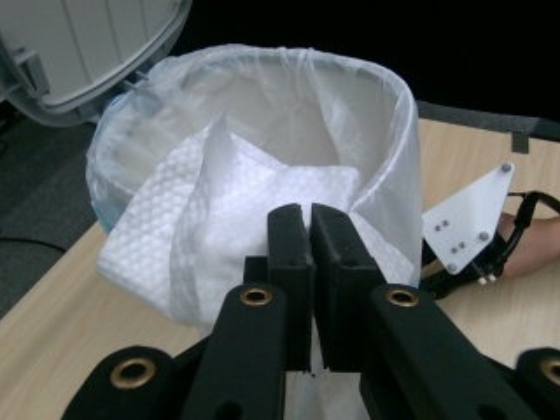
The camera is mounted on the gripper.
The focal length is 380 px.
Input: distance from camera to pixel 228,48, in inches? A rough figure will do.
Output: 13 in.
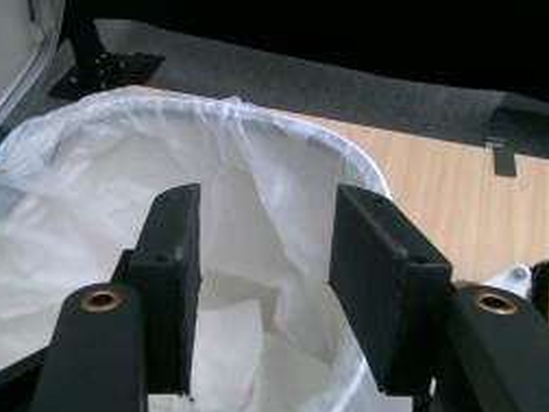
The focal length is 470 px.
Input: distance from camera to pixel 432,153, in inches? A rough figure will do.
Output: 22 in.
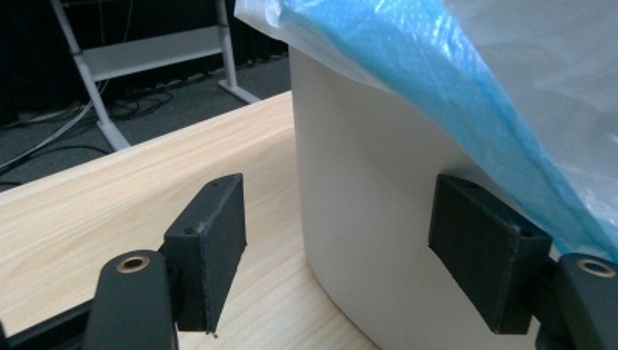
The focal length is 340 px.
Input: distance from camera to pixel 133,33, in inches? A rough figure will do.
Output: 70 in.
